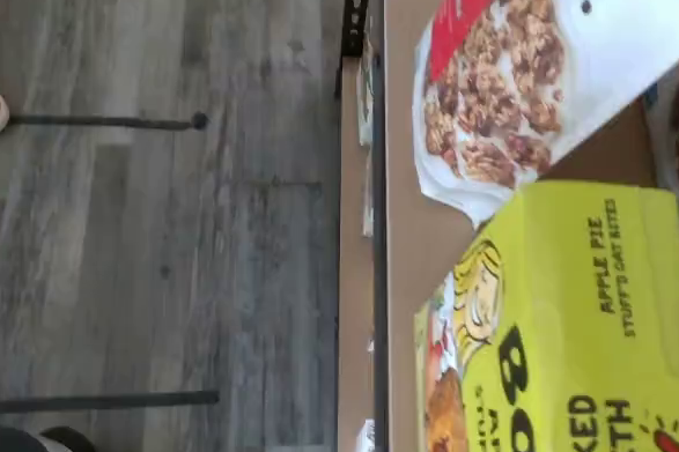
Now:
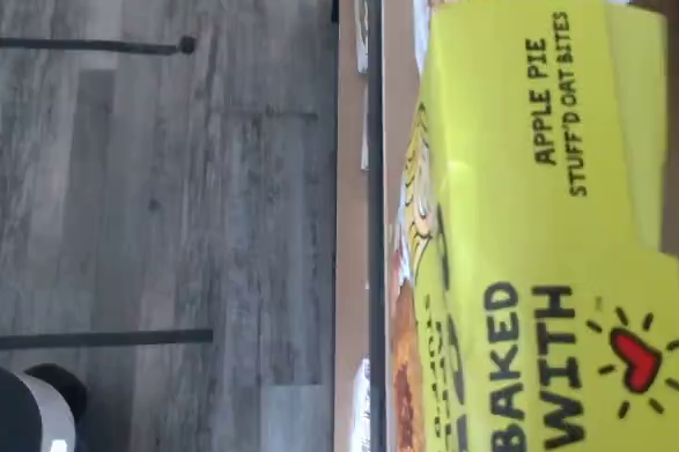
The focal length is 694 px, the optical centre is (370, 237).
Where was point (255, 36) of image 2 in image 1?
[262, 112]
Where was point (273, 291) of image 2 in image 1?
[278, 354]
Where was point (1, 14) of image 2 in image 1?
[24, 93]
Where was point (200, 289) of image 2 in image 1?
[208, 352]
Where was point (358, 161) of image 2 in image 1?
[359, 227]
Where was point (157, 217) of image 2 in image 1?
[168, 283]
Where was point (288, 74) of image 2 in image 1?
[293, 147]
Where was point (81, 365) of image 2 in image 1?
[92, 428]
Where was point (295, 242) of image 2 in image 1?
[299, 306]
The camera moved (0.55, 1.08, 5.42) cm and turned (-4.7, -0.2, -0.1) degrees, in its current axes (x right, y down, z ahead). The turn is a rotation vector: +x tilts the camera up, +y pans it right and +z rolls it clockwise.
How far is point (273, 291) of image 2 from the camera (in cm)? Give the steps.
Same point in image 1: (278, 354)
Lens distortion: small
Corrected for the turn = (278, 354) rotated by (4.7, 0.2, 0.1) degrees = (281, 296)
Shift in x = 281 - 273 = 8 px, too small to triangulate
Depth by eye ≈ 101.6 cm
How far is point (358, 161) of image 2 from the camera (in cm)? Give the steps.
Same point in image 1: (359, 227)
Lens distortion: small
Corrected for the turn = (359, 227) rotated by (4.7, 0.2, 0.1) degrees = (361, 170)
Shift in y = 170 - 161 = 9 px, too small to triangulate
Depth by eye ≈ 101.1 cm
